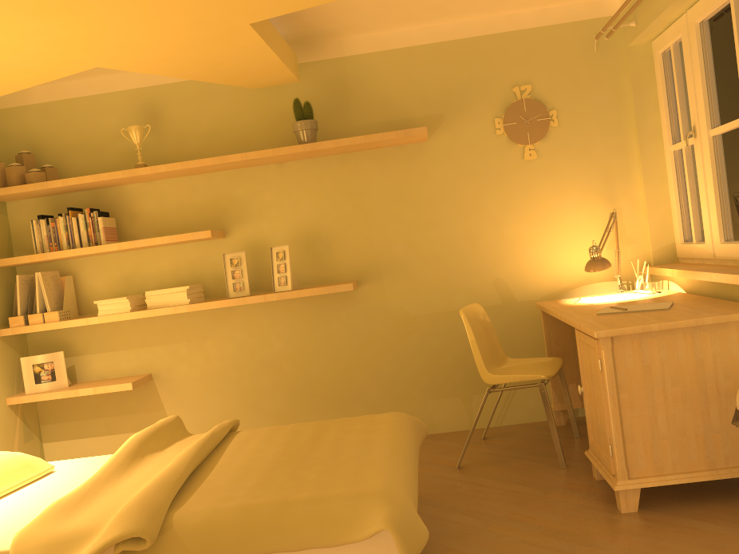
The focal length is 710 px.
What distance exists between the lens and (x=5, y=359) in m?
4.16

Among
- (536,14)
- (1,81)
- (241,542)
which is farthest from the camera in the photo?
(536,14)

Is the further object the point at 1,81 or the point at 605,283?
the point at 605,283

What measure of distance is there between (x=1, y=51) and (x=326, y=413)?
255 cm

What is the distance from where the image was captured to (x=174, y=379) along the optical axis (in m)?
4.35

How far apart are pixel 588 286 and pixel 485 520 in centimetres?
179

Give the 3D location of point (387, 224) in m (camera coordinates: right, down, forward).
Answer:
(0.11, -0.31, 4.22)

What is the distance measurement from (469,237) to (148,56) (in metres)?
2.01

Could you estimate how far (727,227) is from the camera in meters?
3.39

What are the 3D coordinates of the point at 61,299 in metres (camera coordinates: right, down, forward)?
(-1.85, 0.14, 4.26)

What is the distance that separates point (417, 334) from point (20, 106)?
2787 millimetres

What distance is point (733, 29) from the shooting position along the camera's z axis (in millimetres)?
3030

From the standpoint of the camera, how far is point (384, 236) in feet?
13.8

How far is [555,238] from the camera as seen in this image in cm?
415

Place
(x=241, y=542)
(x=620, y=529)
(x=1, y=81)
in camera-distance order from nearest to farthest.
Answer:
(x=241, y=542) → (x=620, y=529) → (x=1, y=81)

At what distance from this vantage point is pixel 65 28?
277 cm

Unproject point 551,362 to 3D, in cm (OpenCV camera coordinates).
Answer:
(96, 45, 372)

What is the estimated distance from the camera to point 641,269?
4.13m

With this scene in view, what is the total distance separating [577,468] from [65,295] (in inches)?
119

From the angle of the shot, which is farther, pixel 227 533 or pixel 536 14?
pixel 536 14

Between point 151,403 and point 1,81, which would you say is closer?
point 1,81

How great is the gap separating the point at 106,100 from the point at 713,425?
370cm

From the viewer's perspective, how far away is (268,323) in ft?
14.1
